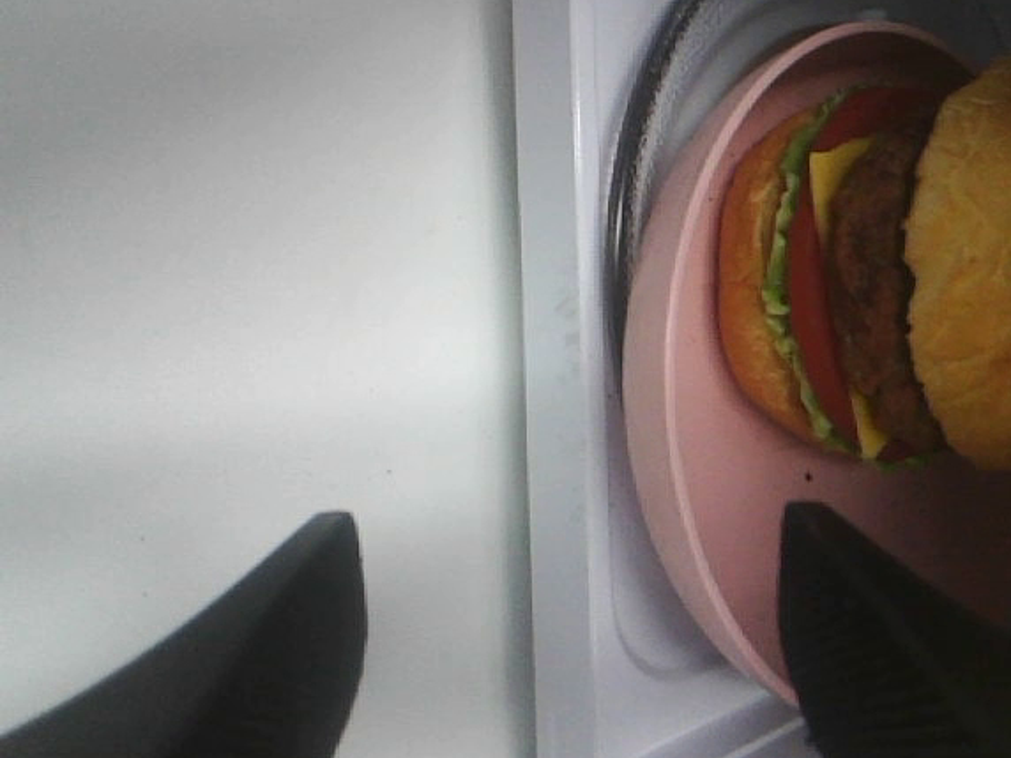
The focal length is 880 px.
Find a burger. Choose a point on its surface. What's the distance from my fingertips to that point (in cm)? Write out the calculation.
Where the fingertips would meet: at (603, 637), depth ~ 11.6 cm
Burger: at (925, 239), depth ~ 19.6 cm
Ahead = object depth - fingertip depth = 19.6 - 11.6 = 8.0 cm
Right of the fingertips ~ 7.4 cm
Down from the fingertips ~ -6.1 cm
Straight-line distance = sqrt(ahead**2 + right**2 + down**2) = sqrt(8.0**2 + 7.4**2 + (-6.1)**2) = 12.5 cm
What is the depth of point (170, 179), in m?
0.214
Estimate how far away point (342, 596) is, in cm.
10.9
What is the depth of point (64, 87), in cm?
20.0
